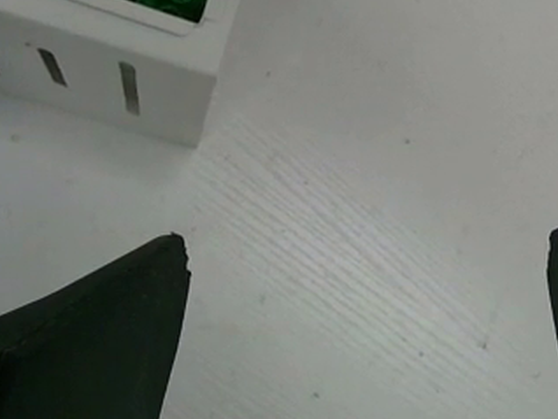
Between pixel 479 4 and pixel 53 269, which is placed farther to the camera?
pixel 479 4

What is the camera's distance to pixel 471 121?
1.324 ft

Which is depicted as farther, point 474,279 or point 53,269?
point 474,279

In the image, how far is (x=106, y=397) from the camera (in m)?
0.116

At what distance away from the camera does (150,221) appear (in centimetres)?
36.7

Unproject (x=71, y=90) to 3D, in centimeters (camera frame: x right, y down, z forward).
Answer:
(-9.0, -5.3, 31.9)

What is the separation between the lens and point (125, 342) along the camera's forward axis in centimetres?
12.2

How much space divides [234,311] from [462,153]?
15.8cm

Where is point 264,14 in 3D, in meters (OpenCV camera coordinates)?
(-0.008, -0.110, 0.390)

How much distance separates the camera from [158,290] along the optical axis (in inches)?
5.46

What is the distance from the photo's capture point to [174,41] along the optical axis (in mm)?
247

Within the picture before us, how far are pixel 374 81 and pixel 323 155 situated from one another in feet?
0.178

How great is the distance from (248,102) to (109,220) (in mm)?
94

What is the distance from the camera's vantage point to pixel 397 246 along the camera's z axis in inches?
15.19

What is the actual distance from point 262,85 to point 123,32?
14.7cm

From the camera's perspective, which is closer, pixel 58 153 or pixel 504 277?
pixel 58 153

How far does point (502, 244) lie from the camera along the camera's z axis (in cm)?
39.7

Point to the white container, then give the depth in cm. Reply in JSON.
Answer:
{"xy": [204, 92], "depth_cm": 26.8}
